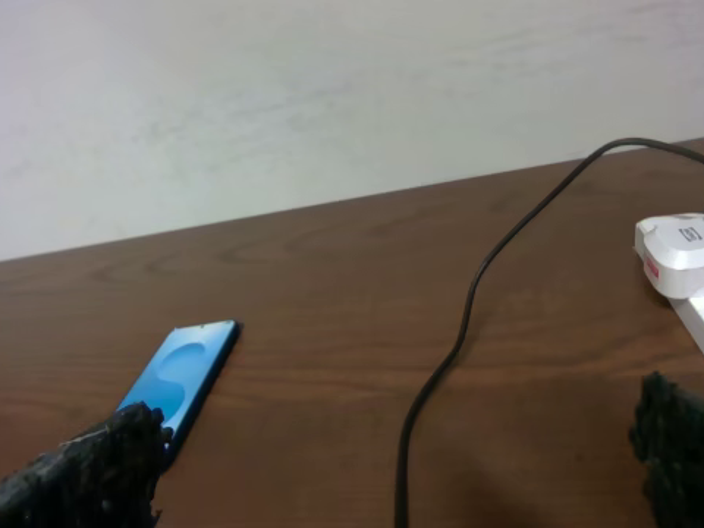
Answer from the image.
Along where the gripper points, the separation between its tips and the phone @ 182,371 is 249 millimeters.
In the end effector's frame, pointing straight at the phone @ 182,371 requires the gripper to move down.
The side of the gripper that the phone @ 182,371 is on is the left.
